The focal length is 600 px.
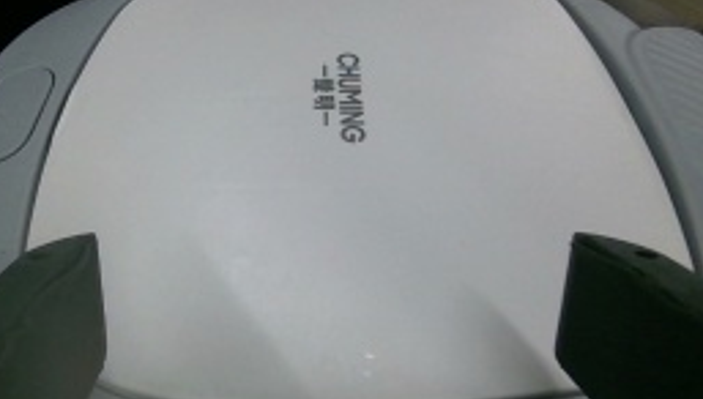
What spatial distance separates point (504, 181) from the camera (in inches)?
5.67

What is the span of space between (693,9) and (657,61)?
59.58 inches

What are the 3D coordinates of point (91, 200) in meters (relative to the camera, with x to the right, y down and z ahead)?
(-0.060, 0.000, 0.132)

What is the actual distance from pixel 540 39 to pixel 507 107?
0.110 ft

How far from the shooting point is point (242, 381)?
105 millimetres

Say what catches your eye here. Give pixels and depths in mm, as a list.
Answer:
- oval grey button (4, 116): 155 mm
- white lid (321, 189): 136 mm

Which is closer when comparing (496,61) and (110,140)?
(110,140)

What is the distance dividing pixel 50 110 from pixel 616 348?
14.4 cm

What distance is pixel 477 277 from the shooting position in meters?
0.126

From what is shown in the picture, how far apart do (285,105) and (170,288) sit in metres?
0.061

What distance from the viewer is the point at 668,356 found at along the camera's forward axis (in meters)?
0.077

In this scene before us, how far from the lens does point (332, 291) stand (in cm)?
11.9

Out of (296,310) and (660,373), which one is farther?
(296,310)

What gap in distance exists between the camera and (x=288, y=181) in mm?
137

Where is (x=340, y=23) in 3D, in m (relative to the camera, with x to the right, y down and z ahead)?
(-0.004, -0.053, 0.182)

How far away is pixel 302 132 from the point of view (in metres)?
0.149

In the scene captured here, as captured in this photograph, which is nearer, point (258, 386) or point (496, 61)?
point (258, 386)

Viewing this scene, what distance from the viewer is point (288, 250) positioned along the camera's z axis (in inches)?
4.90
